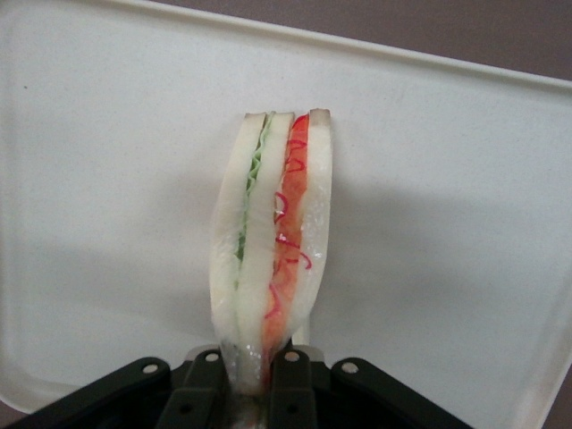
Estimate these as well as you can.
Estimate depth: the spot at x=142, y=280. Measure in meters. Its depth is about 0.222 meters.
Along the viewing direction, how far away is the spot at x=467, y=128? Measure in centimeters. Roughly 19.3 centimeters from the viewpoint.
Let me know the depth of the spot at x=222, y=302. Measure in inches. 4.9 inches.
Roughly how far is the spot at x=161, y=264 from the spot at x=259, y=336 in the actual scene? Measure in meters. I get 0.123 meters.
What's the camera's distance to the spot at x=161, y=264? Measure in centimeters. Looks like 21.9 centimeters.
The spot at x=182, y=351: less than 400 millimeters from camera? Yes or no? Yes.
